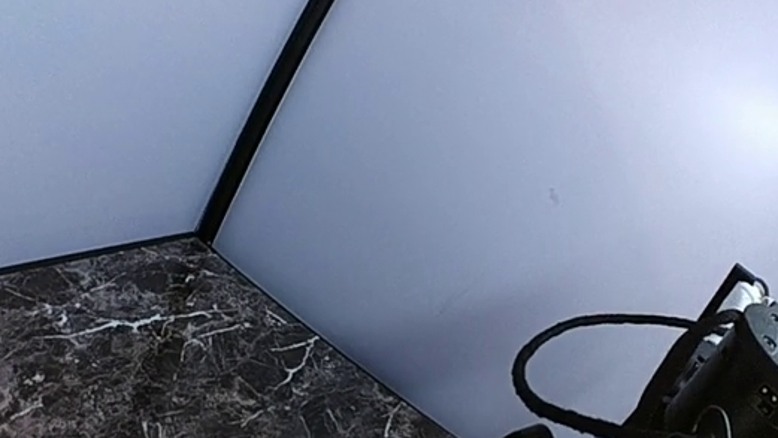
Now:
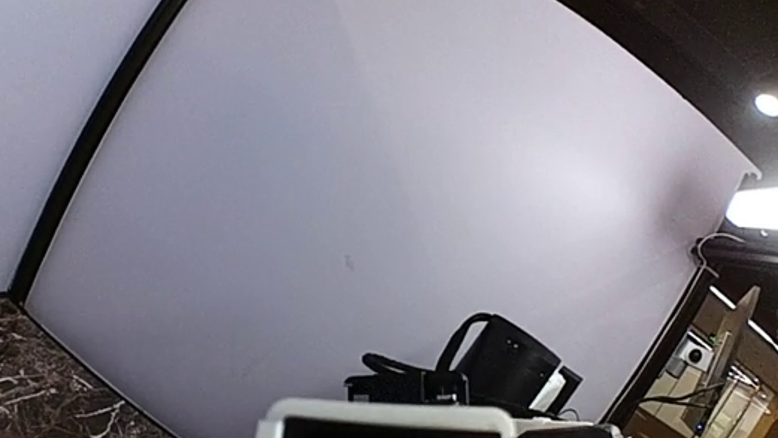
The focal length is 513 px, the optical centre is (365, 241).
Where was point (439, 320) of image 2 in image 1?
[642, 257]
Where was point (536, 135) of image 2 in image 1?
[733, 67]
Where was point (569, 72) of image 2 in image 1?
[760, 3]
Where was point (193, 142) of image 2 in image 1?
[389, 77]
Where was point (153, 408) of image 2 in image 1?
[345, 344]
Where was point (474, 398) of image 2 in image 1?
moved
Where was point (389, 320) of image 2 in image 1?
[592, 255]
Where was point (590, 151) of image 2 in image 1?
out of view
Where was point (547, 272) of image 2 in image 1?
[746, 210]
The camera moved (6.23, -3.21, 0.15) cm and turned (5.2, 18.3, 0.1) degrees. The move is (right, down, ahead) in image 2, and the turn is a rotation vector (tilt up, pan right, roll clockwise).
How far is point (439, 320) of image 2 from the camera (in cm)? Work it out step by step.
Same point in image 1: (642, 257)
Lens distortion: too large to triangulate
Depth ≈ 78.2 cm
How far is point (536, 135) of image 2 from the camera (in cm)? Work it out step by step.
Same point in image 1: (733, 67)
Lens distortion: too large to triangulate
Depth ≈ 75.6 cm
